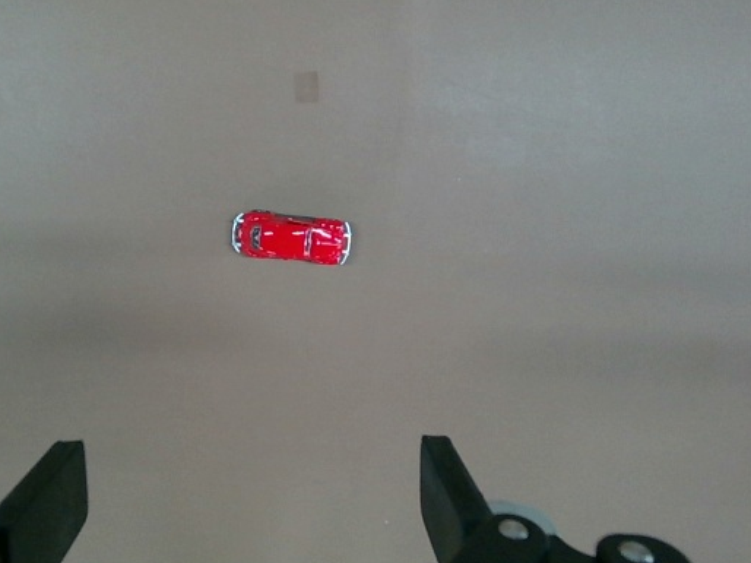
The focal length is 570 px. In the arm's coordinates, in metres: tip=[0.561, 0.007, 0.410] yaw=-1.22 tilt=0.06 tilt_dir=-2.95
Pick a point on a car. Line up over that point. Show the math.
Car: at (263, 234)
Spot straight below the gripper: (285, 240)
Offset right in the image ≈ -0.021 m
Offset up in the image ≈ 0.007 m
Image right, in the arm's axes = (cos(yaw), sin(yaw)) = (cos(-1.22), sin(-1.22)) = (0.344, -0.939)
Image up, in the arm's axes = (-sin(yaw), cos(yaw)) = (0.939, 0.344)
Move = offset right × image right + offset up × image up = -0.021 × (0.344, -0.939) + 0.007 × (0.939, 0.344) = (-0.001, 0.022) m
Target = tip + move = (0.561, 0.007) + (-0.001, 0.022) = (0.560, 0.029) m
Distance to move = √((-0.001)² + 0.022²) = 0.022 m
Lined up to begin with (within 0.02 m)? 0.022 ≥ 0.02, so no
